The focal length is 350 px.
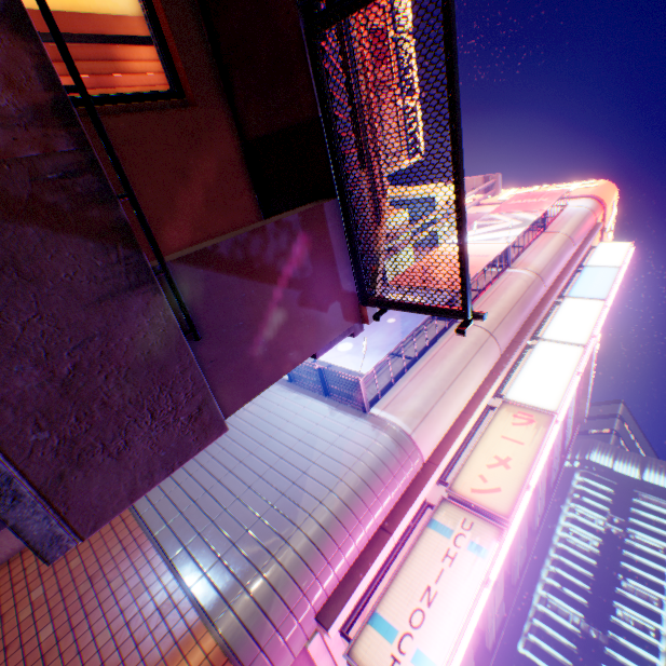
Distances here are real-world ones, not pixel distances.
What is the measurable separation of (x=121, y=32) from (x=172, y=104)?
0.69 metres

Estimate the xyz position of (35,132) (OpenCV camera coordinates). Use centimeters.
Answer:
(-141, -95, 164)

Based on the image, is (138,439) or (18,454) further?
(138,439)

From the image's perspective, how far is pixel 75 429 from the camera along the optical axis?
1966mm

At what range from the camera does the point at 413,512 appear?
6.76 meters

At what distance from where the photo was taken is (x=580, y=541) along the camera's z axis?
51.8m

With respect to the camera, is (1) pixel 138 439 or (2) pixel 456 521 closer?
(1) pixel 138 439

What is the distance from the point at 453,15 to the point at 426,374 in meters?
7.40

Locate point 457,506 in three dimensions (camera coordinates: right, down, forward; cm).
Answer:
(262, 365, 728)

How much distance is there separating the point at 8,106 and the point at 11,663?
291 inches

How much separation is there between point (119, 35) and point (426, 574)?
8617mm

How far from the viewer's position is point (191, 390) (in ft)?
7.97

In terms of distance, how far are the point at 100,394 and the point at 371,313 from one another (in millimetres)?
2603

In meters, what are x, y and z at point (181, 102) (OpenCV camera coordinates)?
(-1.49, -2.28, 3.40)

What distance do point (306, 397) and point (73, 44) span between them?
7.38m

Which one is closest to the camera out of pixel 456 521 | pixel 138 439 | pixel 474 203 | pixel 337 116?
pixel 138 439

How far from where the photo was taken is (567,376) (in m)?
9.86

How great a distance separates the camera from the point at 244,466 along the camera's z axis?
7.30 meters

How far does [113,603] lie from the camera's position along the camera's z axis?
17.8ft

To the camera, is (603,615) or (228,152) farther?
(603,615)

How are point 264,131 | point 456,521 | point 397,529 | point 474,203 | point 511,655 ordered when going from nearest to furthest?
1. point 264,131
2. point 397,529
3. point 456,521
4. point 474,203
5. point 511,655

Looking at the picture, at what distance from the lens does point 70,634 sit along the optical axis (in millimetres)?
5166

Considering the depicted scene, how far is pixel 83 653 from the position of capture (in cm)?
490
